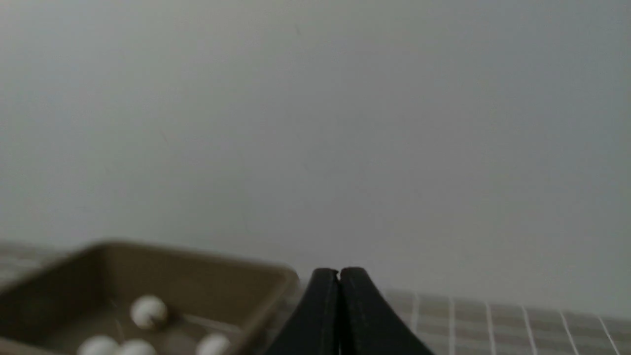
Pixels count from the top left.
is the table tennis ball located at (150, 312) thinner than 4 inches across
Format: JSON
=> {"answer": true}
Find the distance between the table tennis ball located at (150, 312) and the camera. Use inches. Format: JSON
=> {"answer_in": 22}
